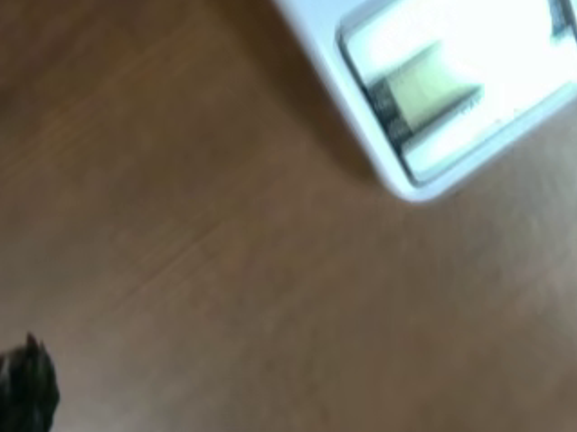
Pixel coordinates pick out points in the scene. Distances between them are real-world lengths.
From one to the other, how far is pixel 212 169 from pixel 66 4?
0.059 m

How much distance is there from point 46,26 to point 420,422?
18.6 centimetres

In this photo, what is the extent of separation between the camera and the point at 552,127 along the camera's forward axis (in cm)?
19.5

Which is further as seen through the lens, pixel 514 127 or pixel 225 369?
pixel 225 369

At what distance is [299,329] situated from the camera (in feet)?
0.662

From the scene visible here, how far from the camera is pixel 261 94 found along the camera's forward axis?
17.2cm

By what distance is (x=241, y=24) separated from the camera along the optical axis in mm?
164

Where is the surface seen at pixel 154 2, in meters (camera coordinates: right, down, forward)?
(-0.036, -0.058, 0.158)

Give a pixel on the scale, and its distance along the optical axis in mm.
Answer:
[487, 15], 157 mm

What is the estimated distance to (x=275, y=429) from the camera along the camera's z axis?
0.214 meters

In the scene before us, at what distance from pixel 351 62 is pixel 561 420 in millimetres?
185

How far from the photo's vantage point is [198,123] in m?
0.172

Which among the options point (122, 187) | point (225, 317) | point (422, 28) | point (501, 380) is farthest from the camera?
point (501, 380)

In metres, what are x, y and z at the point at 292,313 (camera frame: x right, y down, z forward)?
(0.002, 0.032, 0.199)

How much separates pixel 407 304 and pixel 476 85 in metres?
0.082

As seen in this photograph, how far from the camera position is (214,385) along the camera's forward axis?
20.3 cm

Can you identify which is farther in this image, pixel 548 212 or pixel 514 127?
pixel 548 212

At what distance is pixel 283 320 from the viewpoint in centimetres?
19.9
